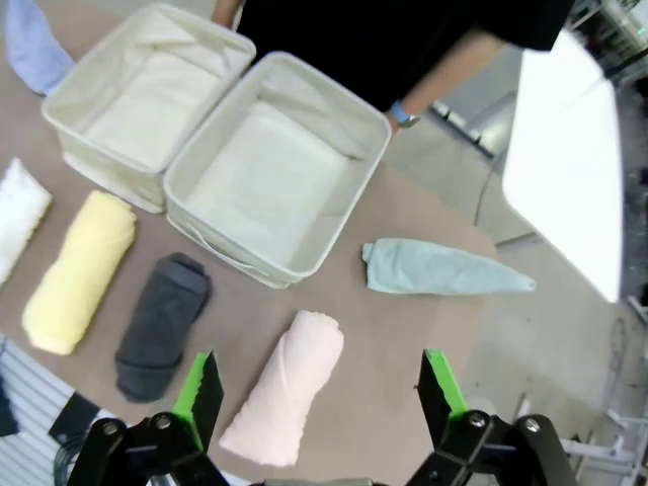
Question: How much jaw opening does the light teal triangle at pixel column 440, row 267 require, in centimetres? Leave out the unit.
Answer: 7.7

